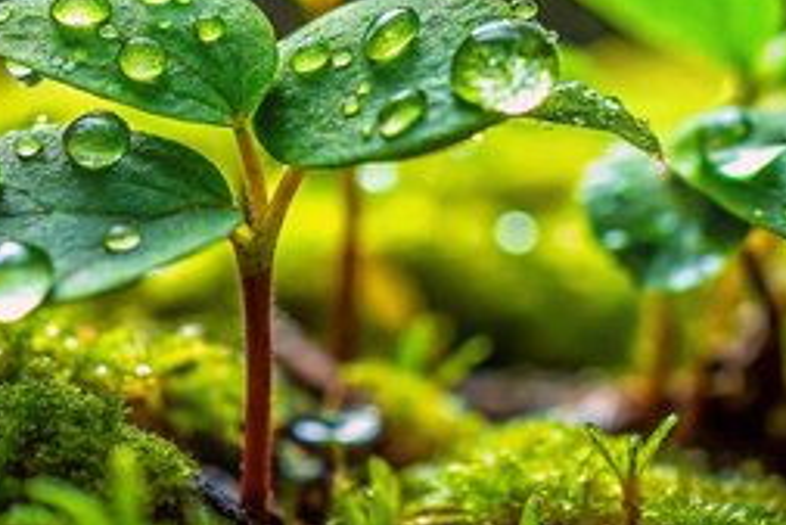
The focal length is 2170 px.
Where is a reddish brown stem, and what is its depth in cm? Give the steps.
Pixel: (259, 389)
Edges: (256, 256), (259, 523)
Span in pixels = √((259 - 256)² + (523 - 256)²) = 267 px
Real span ≈ 1.5 cm
Depth = focal length · real span / span in pixels = 2170 · 1.5 / 267 = 12.2 cm
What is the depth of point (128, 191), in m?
0.108
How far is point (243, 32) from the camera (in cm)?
11.2
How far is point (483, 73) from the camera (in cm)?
10.5
